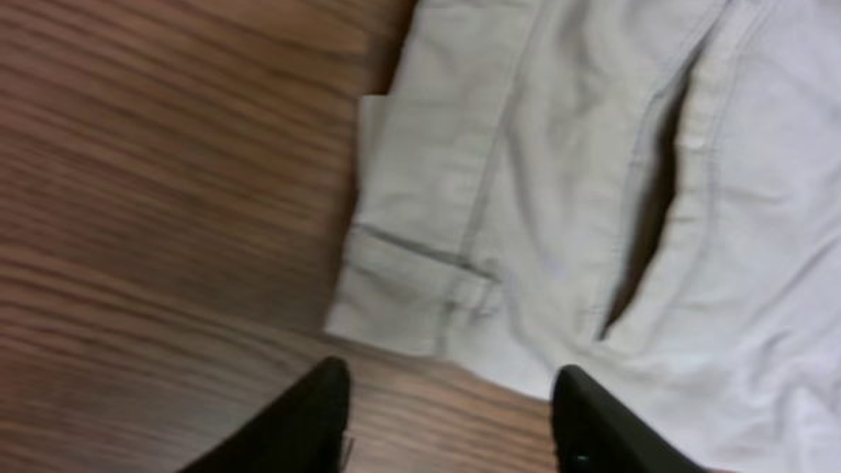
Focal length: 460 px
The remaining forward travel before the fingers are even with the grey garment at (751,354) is 7.8 centimetres.
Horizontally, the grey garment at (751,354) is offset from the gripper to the right.
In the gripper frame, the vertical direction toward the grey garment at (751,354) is down.
